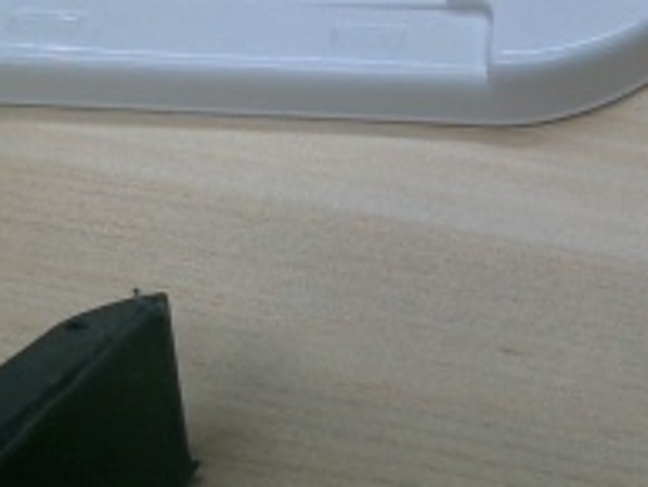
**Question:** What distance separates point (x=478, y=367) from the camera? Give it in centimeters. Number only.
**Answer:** 10.0

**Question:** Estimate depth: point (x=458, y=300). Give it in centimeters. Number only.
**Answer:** 10.6

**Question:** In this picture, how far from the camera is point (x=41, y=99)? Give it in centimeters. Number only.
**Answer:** 13.4

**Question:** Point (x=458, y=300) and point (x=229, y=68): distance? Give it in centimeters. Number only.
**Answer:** 5.2

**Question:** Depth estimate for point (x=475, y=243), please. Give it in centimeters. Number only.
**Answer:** 11.0

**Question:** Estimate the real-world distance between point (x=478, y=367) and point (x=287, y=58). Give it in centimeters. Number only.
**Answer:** 5.7

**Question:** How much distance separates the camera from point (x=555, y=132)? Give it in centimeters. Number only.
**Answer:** 11.7

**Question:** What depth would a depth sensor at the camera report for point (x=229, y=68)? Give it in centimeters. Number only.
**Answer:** 12.1

